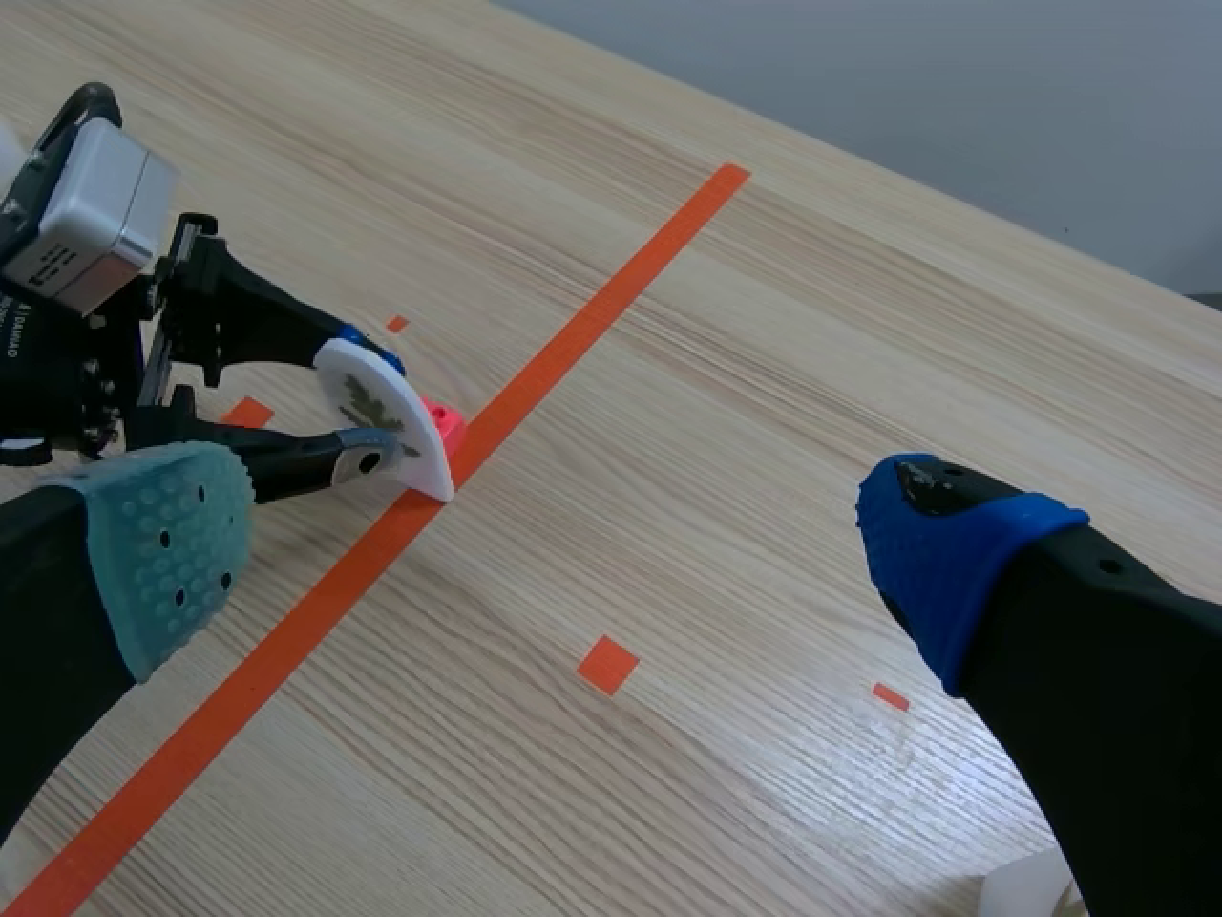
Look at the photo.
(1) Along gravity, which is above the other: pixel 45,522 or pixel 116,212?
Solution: pixel 45,522
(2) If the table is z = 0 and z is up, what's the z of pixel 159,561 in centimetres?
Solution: 22.5 centimetres
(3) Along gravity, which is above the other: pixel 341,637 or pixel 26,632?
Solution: pixel 26,632
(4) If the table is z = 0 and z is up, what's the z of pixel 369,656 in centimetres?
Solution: 0.0 centimetres
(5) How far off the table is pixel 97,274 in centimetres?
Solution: 14.1 centimetres
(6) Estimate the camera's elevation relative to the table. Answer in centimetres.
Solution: 31.2 centimetres
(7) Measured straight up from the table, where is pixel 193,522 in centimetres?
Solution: 22.2 centimetres
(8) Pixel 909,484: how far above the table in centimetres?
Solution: 22.7 centimetres
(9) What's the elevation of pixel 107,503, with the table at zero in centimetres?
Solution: 23.6 centimetres
